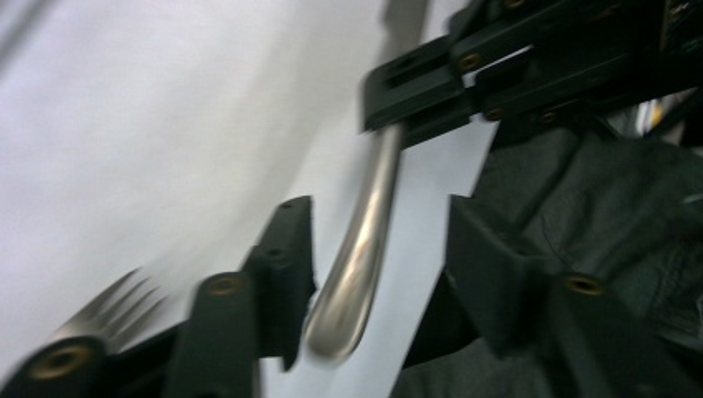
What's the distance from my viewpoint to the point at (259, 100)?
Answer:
18.4 centimetres
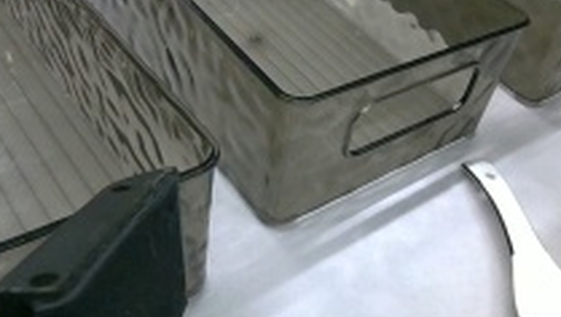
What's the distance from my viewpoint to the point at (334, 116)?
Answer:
23.2 centimetres
